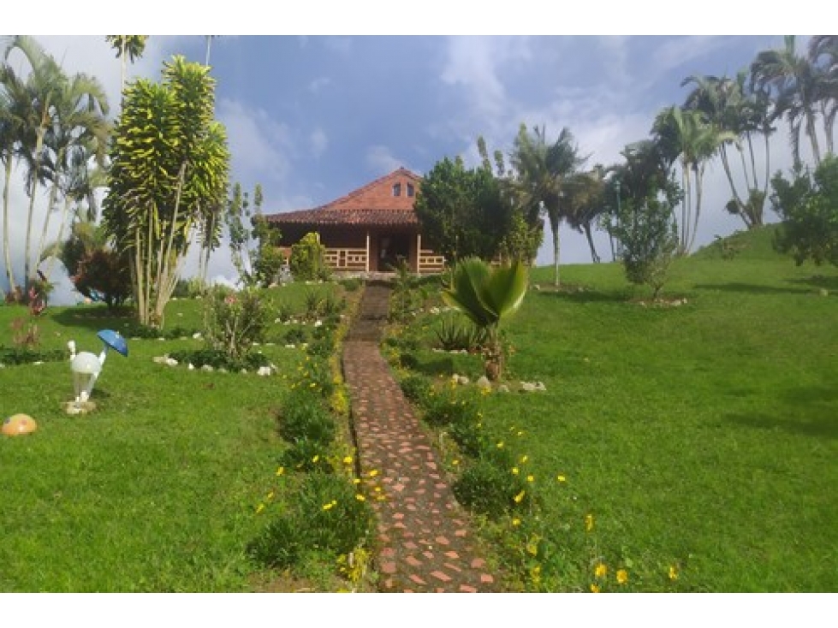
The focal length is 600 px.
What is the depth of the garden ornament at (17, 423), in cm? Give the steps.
Edges: (2, 426), (36, 422)
Real size ≈ 39.3 cm
Size in pixels = √((36 − 2)² + (426 − 422)²) = 34 px
Distance = focal length × real size / size in pixels = 600 × 39.3 / 34 = 693.5 cm
